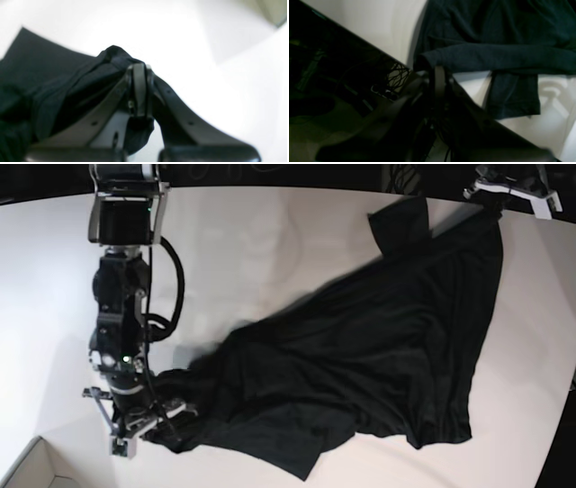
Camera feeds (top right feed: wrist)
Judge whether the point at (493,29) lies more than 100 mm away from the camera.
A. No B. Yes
B
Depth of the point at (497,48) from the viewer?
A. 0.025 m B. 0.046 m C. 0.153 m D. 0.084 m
C
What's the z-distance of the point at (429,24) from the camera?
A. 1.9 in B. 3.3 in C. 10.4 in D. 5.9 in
D
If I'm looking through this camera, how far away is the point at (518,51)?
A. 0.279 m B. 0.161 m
B
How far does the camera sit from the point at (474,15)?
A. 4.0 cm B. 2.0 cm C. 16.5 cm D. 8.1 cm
C
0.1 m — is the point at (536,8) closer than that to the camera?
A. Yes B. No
B
